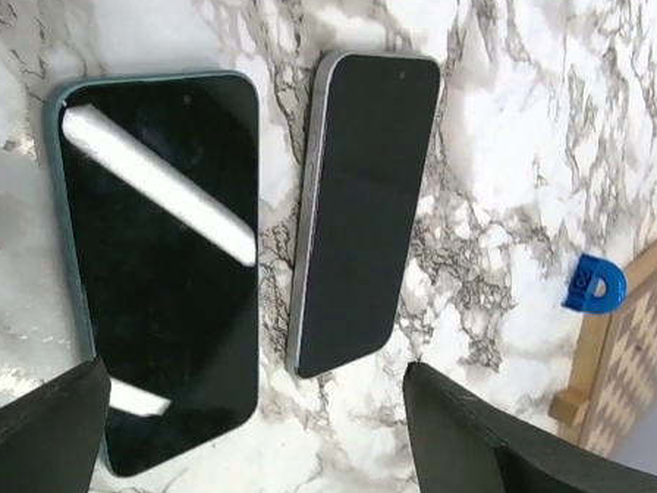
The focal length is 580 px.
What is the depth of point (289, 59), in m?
0.210
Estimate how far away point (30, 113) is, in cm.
16.0
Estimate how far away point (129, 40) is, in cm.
17.0
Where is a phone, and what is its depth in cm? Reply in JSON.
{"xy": [374, 101], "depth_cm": 23.4}
